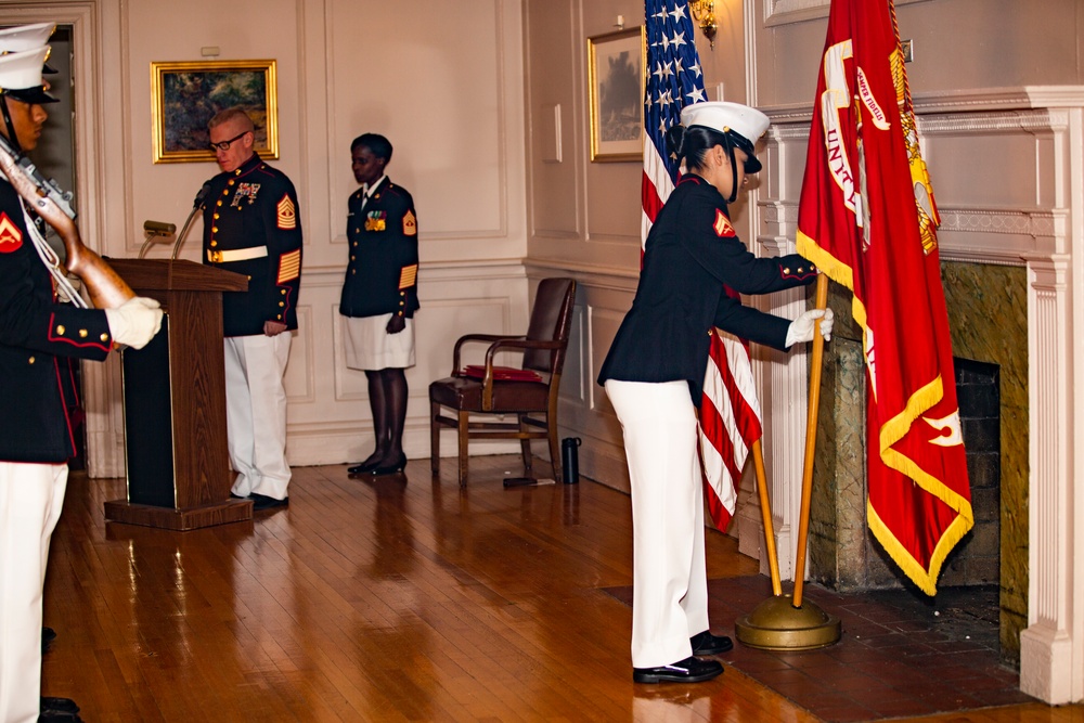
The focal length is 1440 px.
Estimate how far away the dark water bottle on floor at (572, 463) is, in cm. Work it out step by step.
Endpoints: (571, 436), (571, 484)
True span ≈ 25.9 cm
Span in pixels = 484 - 436 = 48 px
Distance = focal length × true span / span in pixels = 1440 × 25.9 / 48 = 777.0 cm
